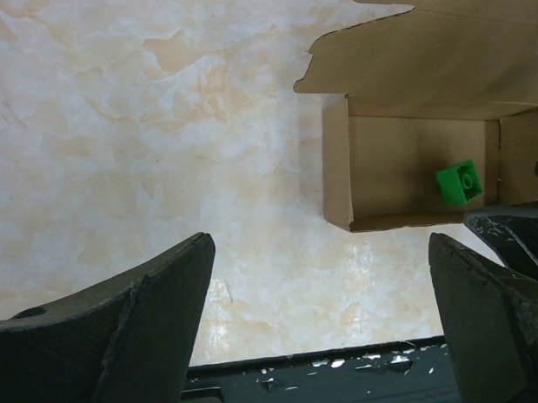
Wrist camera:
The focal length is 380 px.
[request] If the image is split into two equal columns numbered 0 and 1 from the right, which holds the box located at (448,72), column 1 or column 0?
[reply] column 0
[request] Is the box located at (448,72) closer to the image's left edge than to its right edge?
[reply] no
[request] Were the small green cube located at (458,179) moved across to the gripper's other side, would it appear right of the gripper in the image?
[reply] no
[request] Ignoring the half of the frame that the small green cube located at (458,179) is in, which half remains to look at, left or right?
[reply] left
